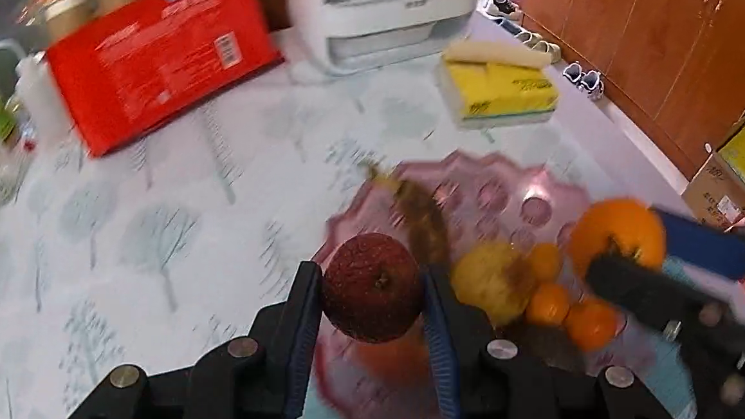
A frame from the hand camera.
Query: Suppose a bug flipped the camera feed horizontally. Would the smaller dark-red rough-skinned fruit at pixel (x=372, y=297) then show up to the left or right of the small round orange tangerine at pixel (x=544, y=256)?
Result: Right
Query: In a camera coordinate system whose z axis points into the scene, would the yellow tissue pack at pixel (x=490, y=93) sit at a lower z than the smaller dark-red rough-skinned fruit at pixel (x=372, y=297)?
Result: No
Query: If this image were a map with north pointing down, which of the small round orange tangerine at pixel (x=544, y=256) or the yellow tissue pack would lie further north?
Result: The small round orange tangerine
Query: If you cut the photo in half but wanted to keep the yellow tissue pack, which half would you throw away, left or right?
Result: Left
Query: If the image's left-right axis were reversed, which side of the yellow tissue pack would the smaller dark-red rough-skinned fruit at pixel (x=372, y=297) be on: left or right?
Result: Right
